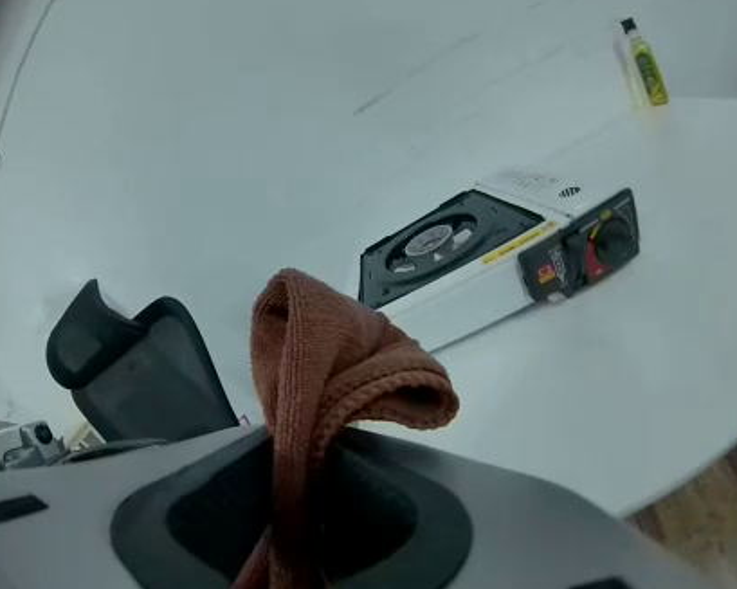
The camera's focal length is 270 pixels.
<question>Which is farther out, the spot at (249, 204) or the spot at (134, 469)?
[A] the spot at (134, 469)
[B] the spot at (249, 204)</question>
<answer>B</answer>
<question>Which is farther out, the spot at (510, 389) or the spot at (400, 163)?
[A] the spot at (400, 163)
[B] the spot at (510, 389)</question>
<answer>A</answer>
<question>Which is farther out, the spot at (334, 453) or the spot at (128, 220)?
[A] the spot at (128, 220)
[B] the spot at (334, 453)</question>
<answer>A</answer>
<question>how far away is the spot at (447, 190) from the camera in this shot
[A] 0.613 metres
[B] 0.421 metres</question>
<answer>A</answer>
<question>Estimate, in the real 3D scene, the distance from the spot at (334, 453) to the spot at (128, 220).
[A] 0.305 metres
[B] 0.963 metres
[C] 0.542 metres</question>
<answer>B</answer>
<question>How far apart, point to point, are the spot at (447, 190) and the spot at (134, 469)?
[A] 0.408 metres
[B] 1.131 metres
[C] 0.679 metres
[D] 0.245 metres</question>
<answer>C</answer>
